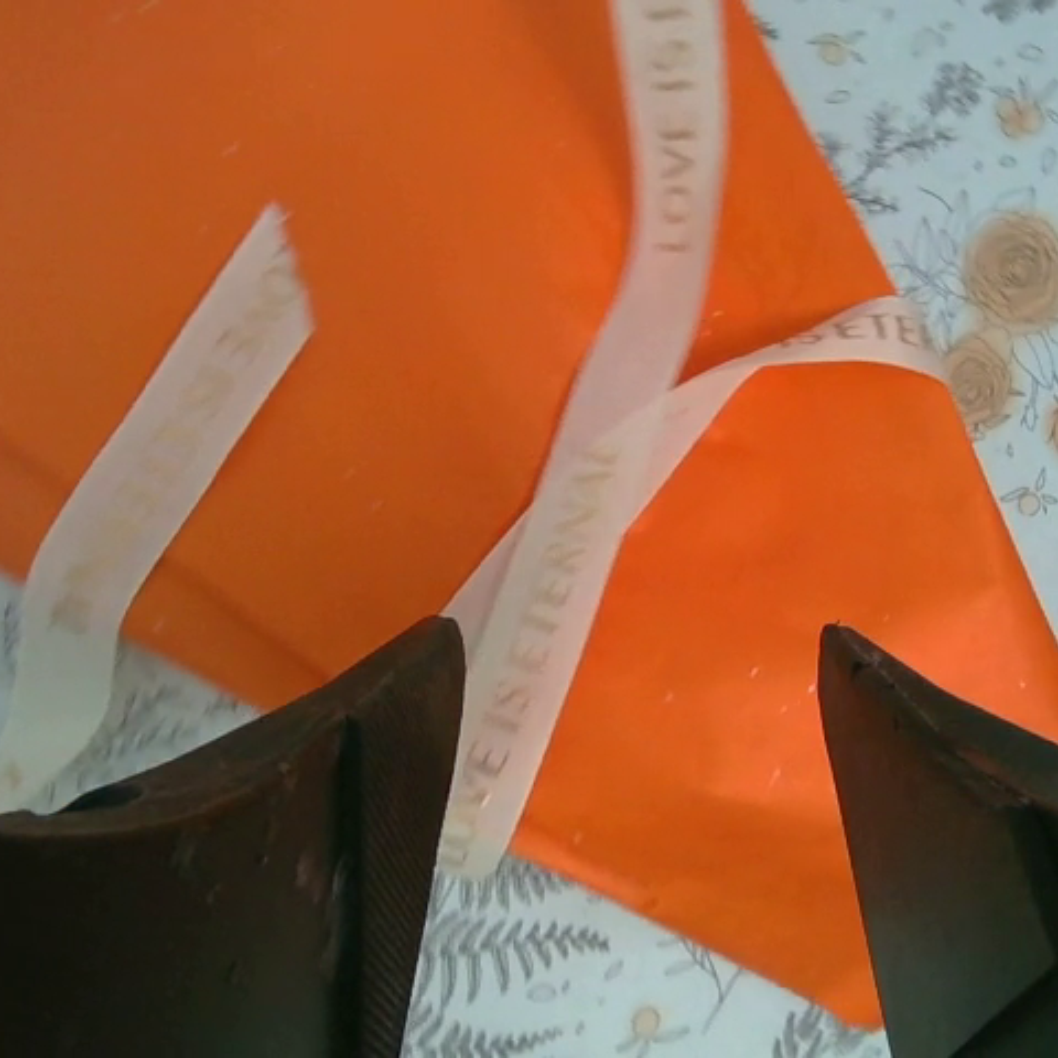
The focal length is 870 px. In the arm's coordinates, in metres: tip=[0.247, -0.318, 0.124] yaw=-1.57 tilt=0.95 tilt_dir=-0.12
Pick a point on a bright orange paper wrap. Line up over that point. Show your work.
Bright orange paper wrap: at (435, 144)
Where the gripper would land: (599, 625)
Gap right in the picture ~ -0.042 m
Gap up in the picture ~ 0.122 m
Picture right, in the arm's axes = (cos(yaw), sin(yaw)) = (cos(-1.57), sin(-1.57)) = (0.001, -1.000)
Picture up, in the arm's axes = (-sin(yaw), cos(yaw)) = (1.000, 0.001)
Move = gap right * picture right + gap up * picture up = -0.042 * (0.001, -1.000) + 0.122 * (1.000, 0.001) = (0.122, 0.042) m
Target = tip + move = (0.247, -0.318) + (0.122, 0.042) = (0.369, -0.276) m
Distance to move = sqrt(0.122**2 + 0.042**2) = 0.129 m
Already lined up (within 0.02 m)? 0.129 >= 0.02, so no
